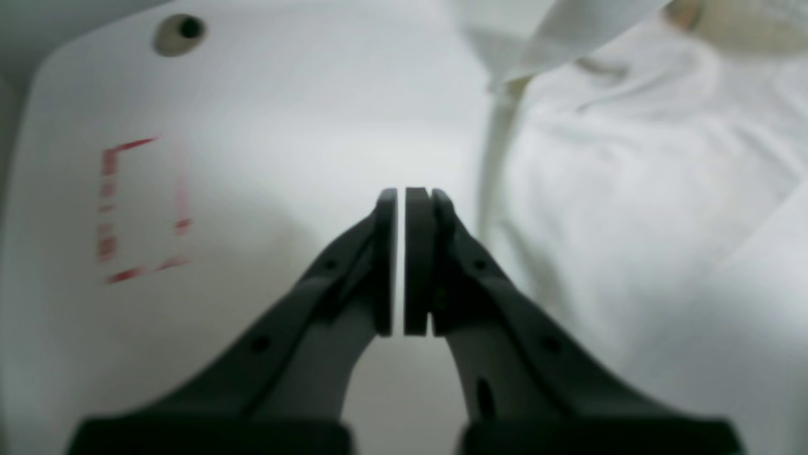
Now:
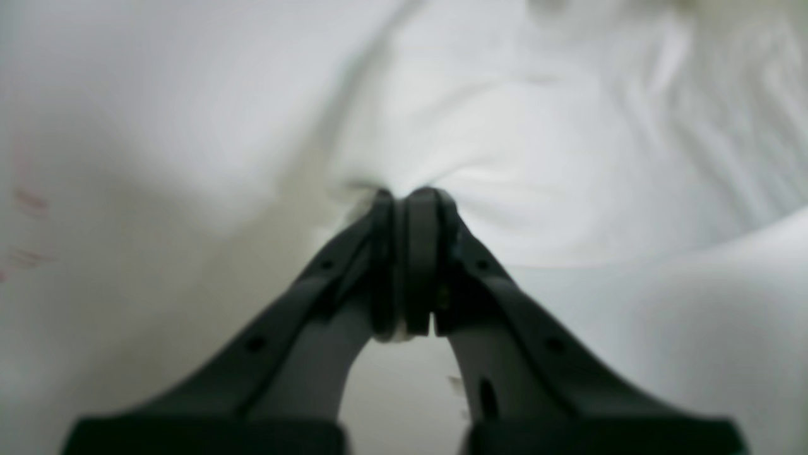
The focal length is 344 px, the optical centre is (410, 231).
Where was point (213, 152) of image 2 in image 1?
[318, 196]
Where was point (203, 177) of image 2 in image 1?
[309, 215]
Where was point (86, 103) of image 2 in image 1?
[231, 158]
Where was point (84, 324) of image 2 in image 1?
[210, 319]
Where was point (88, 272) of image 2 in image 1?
[218, 280]
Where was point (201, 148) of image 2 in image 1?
[310, 193]
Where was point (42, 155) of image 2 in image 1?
[196, 193]
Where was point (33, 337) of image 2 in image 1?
[172, 326]
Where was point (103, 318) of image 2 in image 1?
[225, 315]
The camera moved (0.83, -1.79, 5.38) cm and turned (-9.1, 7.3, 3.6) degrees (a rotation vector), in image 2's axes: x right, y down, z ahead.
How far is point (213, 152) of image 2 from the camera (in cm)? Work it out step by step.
Same point in image 1: (318, 196)
Lens distortion: small
Corrected for the turn = (318, 196) rotated by (9.1, -7.3, -3.6) degrees = (262, 144)
Parallax in x = 262 - 213 = 49 px
Pixels from centre = 262 - 410 = -148 px
Depth = (focal length * move right - pixels from centre * move ahead) / parallax = (344 * 0.83 - (-148) * 5.38) / 49 = (285.52 - (-796.24)) / 49 = 1081.76 / 49 = 22.1 cm
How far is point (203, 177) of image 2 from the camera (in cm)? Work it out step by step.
Same point in image 1: (309, 215)
Lens distortion: small
Corrected for the turn = (309, 215) rotated by (9.1, -7.3, -3.6) degrees = (254, 166)
Parallax in x = 254 - 203 = 51 px
Pixels from centre = 254 - 410 = -156 px
Depth = (focal length * move right - pixels from centre * move ahead) / parallax = (344 * 0.83 - (-156) * 5.38) / 51 = (285.52 - (-839.28)) / 51 = 1124.8 / 51 = 22.1 cm
